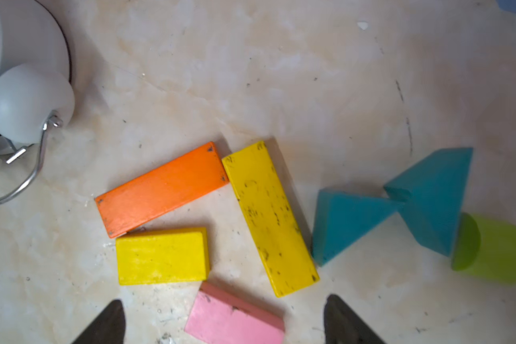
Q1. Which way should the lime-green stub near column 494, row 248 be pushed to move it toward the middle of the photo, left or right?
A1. Left

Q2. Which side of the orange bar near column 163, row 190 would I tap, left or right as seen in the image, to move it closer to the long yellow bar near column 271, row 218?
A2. Left

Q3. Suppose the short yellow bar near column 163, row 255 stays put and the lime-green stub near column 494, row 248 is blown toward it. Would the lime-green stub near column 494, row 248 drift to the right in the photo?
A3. No

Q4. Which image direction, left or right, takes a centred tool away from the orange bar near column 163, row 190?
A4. Right

